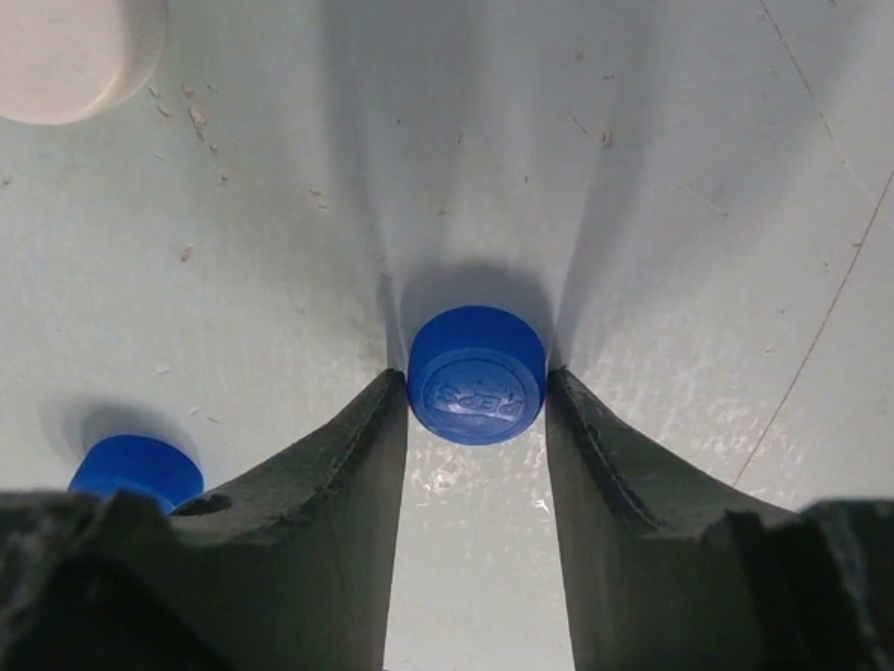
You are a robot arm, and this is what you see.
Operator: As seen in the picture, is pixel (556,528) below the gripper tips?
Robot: yes
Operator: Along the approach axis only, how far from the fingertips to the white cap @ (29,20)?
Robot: 16 millimeters
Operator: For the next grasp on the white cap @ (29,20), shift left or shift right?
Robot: left
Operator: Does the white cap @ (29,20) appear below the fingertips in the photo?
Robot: no
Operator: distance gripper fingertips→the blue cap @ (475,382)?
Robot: 14 millimeters
